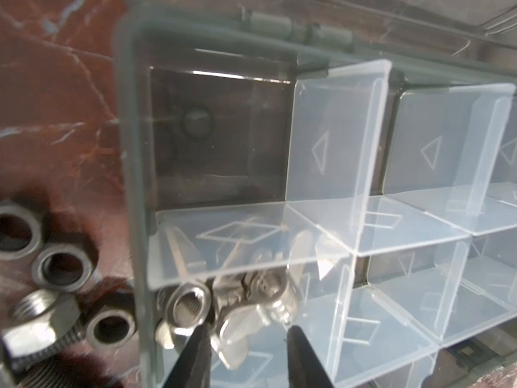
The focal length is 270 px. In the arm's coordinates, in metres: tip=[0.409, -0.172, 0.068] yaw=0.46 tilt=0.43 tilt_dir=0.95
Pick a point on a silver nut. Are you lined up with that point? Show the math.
Silver nut: at (189, 309)
Where the gripper would land: (234, 311)
Error right in the image ~ -0.018 m
Error up in the image ~ 0.004 m
Image right, in the arm's axes = (cos(yaw), sin(yaw)) = (cos(0.46), sin(0.46)) = (0.896, 0.444)
Image up, in the arm's axes = (-sin(yaw), cos(yaw)) = (-0.444, 0.896)
Move = error right * image right + error up * image up = -0.018 * (0.896, 0.444) + 0.004 * (-0.444, 0.896) = (-0.018, -0.004) m
Goal = tip + move = (0.409, -0.172) + (-0.018, -0.004) = (0.391, -0.176) m
Length of the move = sqrt((-0.018)**2 + (-0.004)**2) = 0.018 m
Lined up (within 0.02 m)? 0.018 < 0.02, so yes
